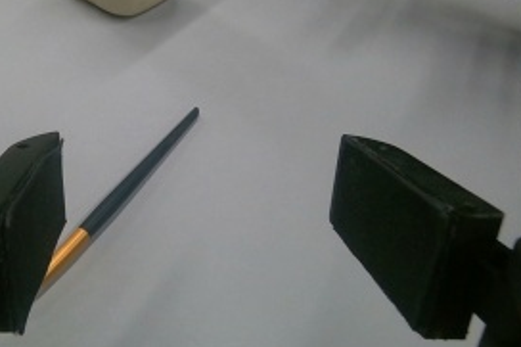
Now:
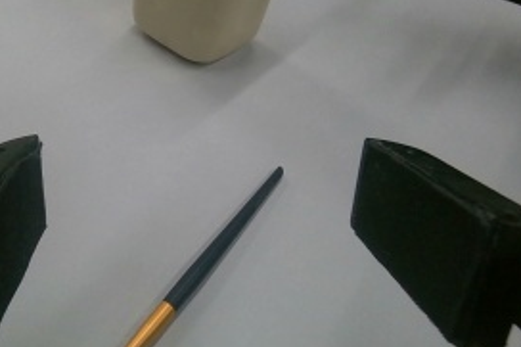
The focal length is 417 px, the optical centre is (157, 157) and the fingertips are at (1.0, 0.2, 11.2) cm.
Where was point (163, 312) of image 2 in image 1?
[78, 237]
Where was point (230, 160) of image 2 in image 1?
[150, 103]
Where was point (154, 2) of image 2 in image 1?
out of view
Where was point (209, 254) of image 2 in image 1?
[123, 186]
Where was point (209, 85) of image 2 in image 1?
[133, 37]
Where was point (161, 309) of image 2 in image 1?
[77, 234]
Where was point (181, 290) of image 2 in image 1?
[94, 219]
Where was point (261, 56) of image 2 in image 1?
[184, 9]
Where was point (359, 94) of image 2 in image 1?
[278, 43]
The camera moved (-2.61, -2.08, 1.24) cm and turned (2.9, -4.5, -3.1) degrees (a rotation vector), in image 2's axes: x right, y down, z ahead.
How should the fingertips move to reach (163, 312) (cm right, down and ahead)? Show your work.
In image 1: (78, 237)
Lens distortion: small
With the camera's turn undone = (78, 237) rotated by (-2.9, 4.5, 3.1) degrees = (106, 254)
Shift in y = 254 - 312 = -58 px
Pixels from centre = 254 - 157 = 97 px
Depth = (focal length * move down - pixels from centre * move ahead) / shift = (417 * (-2.08) - 97 * 1.24) / (-58) = (-867.36 - 120.28) / (-58) = -987.64 / (-58) = 17.0 cm
Right of the camera = (x - centre x) * depth / focal length = (163 - 157) * 17.0 / 417 = 0.2 cm
Down from the camera = (y - centre y) * depth / focal length = (312 - 157) * 17.0 / 417 = 6.3 cm
Offset = (right, down, depth) - fingertips = (0.2, 6.3, 17.0) - (1.0, 0.2, 11.2) = (-0.8, 6.1, 5.8) cm
Between the fingers? no
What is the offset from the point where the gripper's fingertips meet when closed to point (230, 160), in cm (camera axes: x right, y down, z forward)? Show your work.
In image 1: (150, 103)
Lens distortion: small
With the camera's turn undone = (150, 103) rotated by (-2.9, 4.5, 3.1) degrees = (185, 125)
Shift in x = 185 - 230 = -45 px
Pixels from centre = 185 - 157 = 28 px
Depth = (focal length * move right - pixels from centre * move ahead) / shift = (417 * (-2.61) - 28 * 1.24) / (-45) = (-1088.37 - 34.72) / (-45) = -1123.09 / (-45) = 25.0 cm
Right of the camera = (x - centre x) * depth / focal length = (230 - 157) * 25.0 / 417 = 4.4 cm
Down from the camera = (y - centre y) * depth / focal length = (160 - 157) * 25.0 / 417 = 0.2 cm
Offset = (right, down, depth) - fingertips = (4.4, 0.2, 25.0) - (1.0, 0.2, 11.2) = (3.4, 0.0, 13.8) cm
Between the fingers? no
